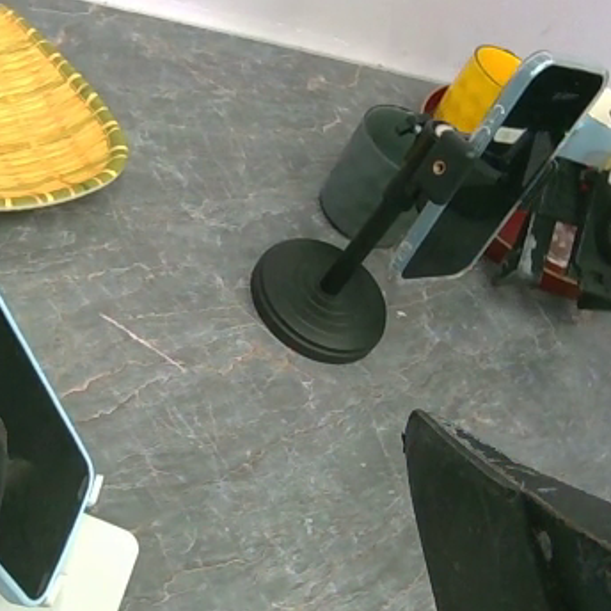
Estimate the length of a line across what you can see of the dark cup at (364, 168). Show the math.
Actual size: about 11.2 cm
Edges: (334, 225), (399, 107)
Apparent size = sqrt((399 - 334)^2 + (225 - 107)^2) = 135 px
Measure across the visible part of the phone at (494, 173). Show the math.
Actual size: about 14.3 cm
Edges: (425, 276), (570, 63)
Apparent size = sqrt((570 - 425)^2 + (276 - 63)^2) = 258 px
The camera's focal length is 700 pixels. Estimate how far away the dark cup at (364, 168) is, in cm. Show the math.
Distance = focal length * actual size / apparent size = 700 * 11.2 / 135 = 58.1 cm
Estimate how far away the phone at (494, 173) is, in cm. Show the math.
Distance = focal length * actual size / apparent size = 700 * 14.3 / 258 = 38.8 cm
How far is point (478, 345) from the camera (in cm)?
59.0
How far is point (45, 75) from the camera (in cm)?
54.6
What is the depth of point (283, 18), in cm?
75.8
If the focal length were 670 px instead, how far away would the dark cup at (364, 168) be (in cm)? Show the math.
Distance = focal length * actual size / apparent size = 670 * 11.2 / 135 = 55.6 cm
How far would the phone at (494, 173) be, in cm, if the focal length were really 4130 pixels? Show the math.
Distance = focal length * actual size / apparent size = 4130 * 14.3 / 258 = 228.9 cm
